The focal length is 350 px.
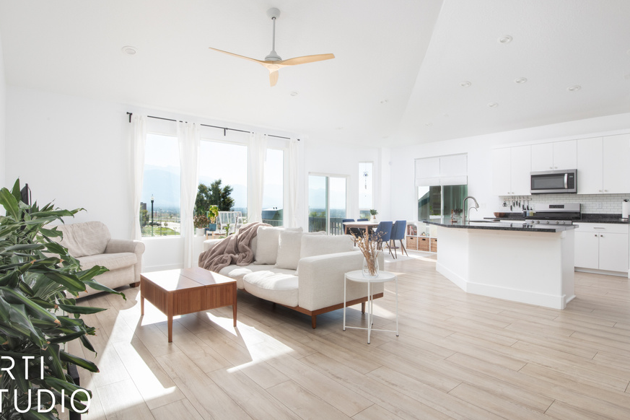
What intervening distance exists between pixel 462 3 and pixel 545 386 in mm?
3361

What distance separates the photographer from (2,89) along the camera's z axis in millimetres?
4161

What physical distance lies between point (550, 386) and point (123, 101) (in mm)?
6531

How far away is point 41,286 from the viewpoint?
836 mm

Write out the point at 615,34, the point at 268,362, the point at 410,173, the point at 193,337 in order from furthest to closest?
the point at 410,173 → the point at 615,34 → the point at 193,337 → the point at 268,362

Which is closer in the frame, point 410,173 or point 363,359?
point 363,359

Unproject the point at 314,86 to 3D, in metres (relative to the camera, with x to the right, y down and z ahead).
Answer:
(-0.01, -1.85, 5.16)

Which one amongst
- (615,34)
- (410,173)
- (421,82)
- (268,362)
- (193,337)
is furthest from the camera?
(410,173)

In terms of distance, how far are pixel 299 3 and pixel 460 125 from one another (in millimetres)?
5217

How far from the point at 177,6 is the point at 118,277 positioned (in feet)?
11.0

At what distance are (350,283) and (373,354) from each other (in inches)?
33.7

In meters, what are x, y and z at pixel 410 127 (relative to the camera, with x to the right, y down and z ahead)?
(2.12, -1.82, 7.59)

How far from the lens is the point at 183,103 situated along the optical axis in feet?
19.2

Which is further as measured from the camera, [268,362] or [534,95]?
[534,95]

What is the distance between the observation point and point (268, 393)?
211 cm

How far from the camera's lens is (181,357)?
263 cm

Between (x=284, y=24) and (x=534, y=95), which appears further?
(x=534, y=95)

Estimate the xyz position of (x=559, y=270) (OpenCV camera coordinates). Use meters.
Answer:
(2.72, 0.67, 3.82)

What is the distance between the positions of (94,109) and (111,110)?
0.24 meters

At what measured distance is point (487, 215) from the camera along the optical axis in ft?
25.7

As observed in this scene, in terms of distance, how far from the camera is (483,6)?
3.37m

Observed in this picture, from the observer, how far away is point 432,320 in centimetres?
347

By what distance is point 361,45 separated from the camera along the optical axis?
160 inches
